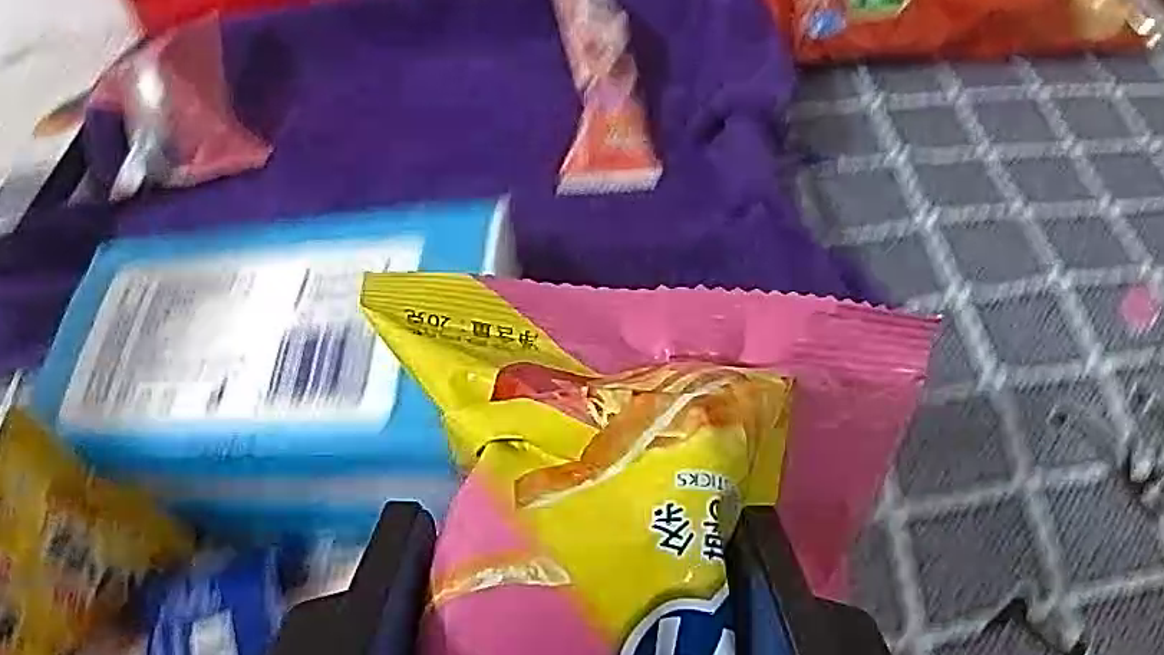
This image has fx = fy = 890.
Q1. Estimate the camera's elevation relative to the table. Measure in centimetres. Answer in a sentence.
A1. It's 22.4 cm up.

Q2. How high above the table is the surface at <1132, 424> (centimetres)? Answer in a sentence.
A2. It's 0.0 cm up.

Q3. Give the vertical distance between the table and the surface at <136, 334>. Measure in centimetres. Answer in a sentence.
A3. It's 5.4 cm up.

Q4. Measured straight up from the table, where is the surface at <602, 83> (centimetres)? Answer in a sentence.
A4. It's 2.3 cm up.

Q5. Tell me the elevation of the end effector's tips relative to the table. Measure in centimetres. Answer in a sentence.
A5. I'd estimate 10.6 cm.

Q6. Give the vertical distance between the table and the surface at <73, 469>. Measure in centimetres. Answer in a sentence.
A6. Its height is 4.3 cm.

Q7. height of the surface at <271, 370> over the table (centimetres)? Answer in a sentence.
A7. It's 5.4 cm up.

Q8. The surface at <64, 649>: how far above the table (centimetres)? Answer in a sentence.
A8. It's 1.7 cm up.

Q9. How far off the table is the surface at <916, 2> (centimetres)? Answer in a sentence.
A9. Its height is 3.2 cm.

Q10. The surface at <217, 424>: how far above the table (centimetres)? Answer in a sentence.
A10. It's 5.1 cm up.

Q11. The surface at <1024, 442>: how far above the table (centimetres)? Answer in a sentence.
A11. Its height is 0.0 cm.

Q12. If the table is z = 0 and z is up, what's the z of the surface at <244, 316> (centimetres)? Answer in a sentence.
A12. It's 5.5 cm up.

